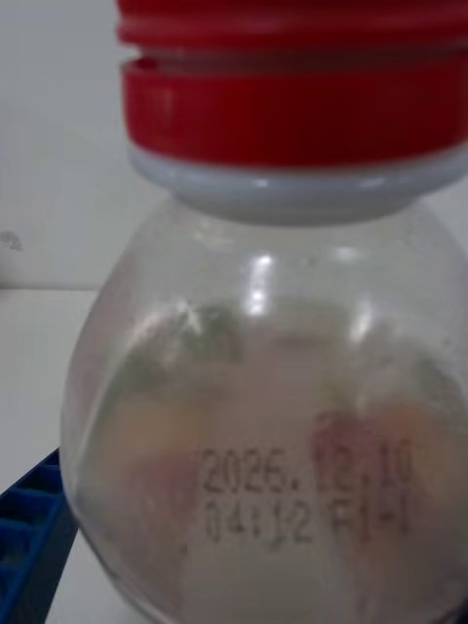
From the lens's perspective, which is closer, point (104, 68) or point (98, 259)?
point (104, 68)

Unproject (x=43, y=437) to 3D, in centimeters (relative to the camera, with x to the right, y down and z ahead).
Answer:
(-11.4, 7.5, 23.3)

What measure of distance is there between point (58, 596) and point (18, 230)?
10.85 inches

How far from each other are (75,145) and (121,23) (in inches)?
3.40

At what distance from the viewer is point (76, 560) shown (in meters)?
0.179

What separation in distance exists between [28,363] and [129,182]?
15.5 cm

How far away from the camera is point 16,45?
0.793 ft

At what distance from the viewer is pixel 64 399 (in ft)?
0.817

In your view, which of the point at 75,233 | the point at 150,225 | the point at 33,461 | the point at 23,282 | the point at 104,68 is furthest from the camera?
the point at 23,282

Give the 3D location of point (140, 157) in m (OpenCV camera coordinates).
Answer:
(-0.062, -0.111, 0.268)

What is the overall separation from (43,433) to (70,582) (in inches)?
3.56

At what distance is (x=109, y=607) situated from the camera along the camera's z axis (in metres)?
0.164

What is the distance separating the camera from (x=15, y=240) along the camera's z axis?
334mm

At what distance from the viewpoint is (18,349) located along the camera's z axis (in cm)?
29.6

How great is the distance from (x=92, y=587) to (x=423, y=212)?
294 mm

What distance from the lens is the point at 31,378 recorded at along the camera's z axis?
0.891 ft

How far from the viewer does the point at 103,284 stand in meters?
0.347

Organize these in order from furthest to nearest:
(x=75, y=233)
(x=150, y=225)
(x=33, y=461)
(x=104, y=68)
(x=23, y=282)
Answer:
(x=23, y=282), (x=75, y=233), (x=150, y=225), (x=104, y=68), (x=33, y=461)

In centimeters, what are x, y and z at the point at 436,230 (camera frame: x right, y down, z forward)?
(14.6, -6.0, 26.9)

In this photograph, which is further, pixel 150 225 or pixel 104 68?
pixel 150 225

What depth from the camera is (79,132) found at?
27.2 centimetres

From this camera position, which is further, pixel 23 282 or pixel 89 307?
pixel 23 282

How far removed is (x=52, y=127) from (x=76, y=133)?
0.058 feet
